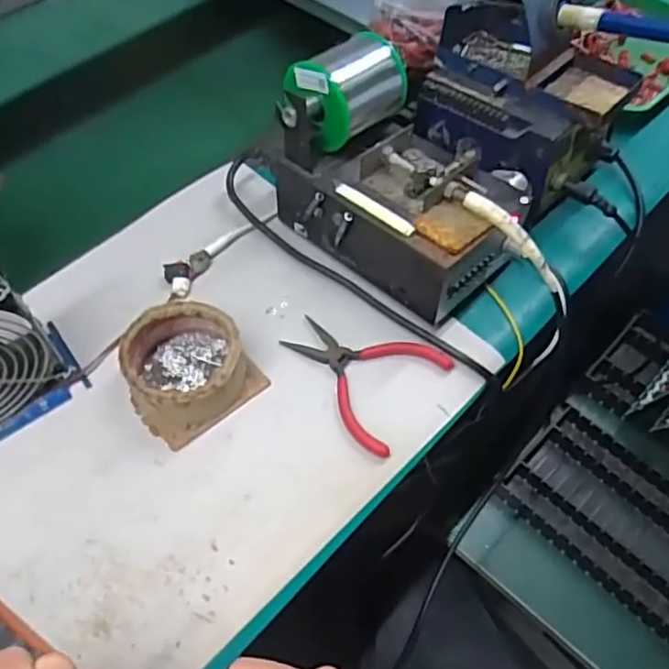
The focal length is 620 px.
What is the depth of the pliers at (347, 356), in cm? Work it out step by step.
Opposite edges: (279, 342), (453, 367)
True span across the line of sight ~ 13.4 cm
Apparent span = sqrt((453 - 279)**2 + (367 - 342)**2) = 176 px
Depth = focal length * true span / apparent span = 620 * 13.4 / 176 = 47.2 cm
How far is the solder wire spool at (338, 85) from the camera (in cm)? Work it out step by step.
Opposite edges: (306, 105), (396, 48)
True span across the line of sight ~ 8.5 cm
Apparent span = sqrt((396 - 306)**2 + (105 - 48)**2) = 107 px
Depth = focal length * true span / apparent span = 620 * 8.5 / 107 = 49.3 cm
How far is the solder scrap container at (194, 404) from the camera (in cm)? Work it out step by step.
Opposite edges: (146, 310), (222, 419)
True span across the line of sight ~ 9.7 cm
Apparent span = sqrt((222 - 146)**2 + (419 - 310)**2) = 133 px
Depth = focal length * true span / apparent span = 620 * 9.7 / 133 = 45.2 cm
